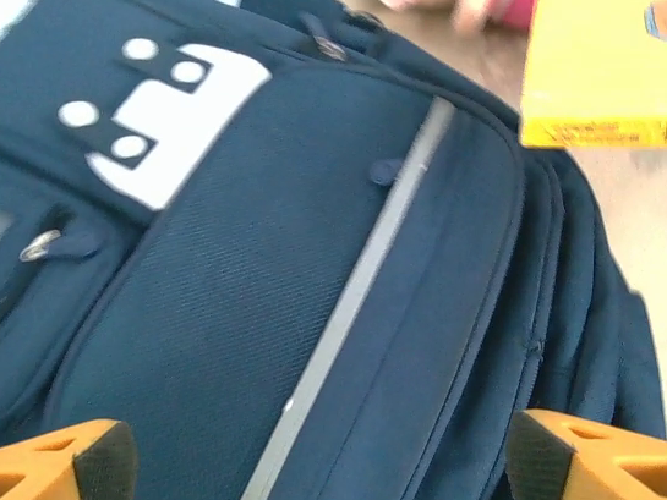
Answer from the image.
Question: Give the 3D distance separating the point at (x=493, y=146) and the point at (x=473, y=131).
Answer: I'd say 1.3 centimetres.

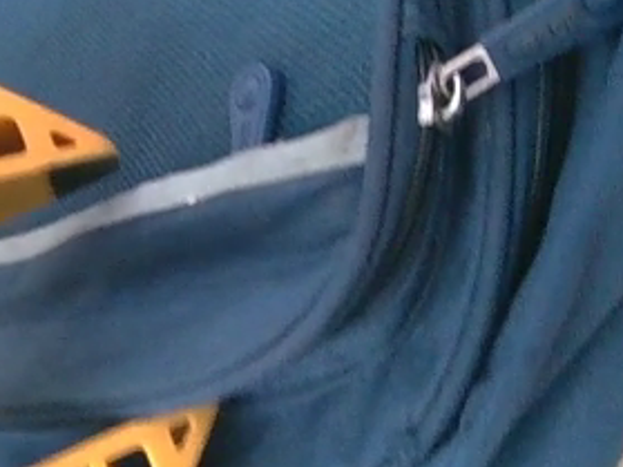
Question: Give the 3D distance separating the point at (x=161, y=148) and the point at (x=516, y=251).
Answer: I'd say 9.1 centimetres.

